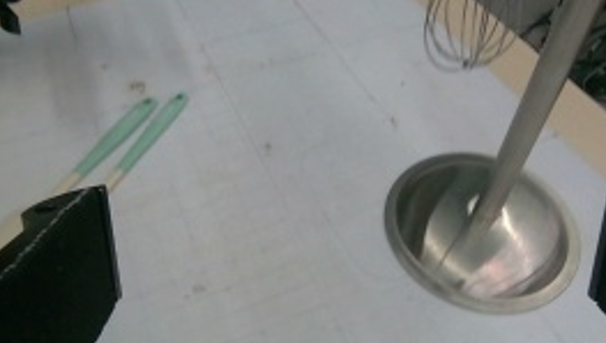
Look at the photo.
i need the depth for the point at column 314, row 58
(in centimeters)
It's 52.7 cm away.
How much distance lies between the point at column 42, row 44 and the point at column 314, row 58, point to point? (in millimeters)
About 297 mm, straight-line.
